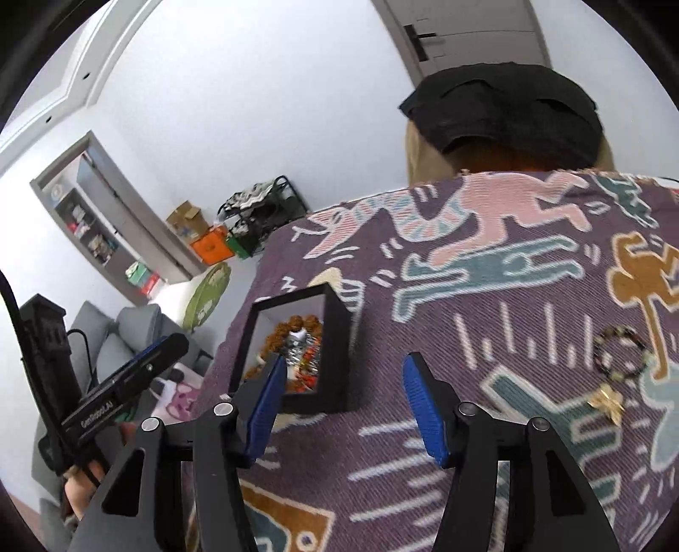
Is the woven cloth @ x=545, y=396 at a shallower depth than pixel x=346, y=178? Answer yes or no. Yes.
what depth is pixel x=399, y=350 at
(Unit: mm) I'd say 246 mm.
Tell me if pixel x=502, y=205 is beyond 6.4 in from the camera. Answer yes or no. Yes.
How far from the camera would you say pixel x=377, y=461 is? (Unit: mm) About 185 mm.
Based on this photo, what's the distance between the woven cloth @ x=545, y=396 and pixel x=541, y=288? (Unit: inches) My estimate is 4.4 in.
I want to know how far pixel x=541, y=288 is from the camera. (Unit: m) The depth is 0.210 m.
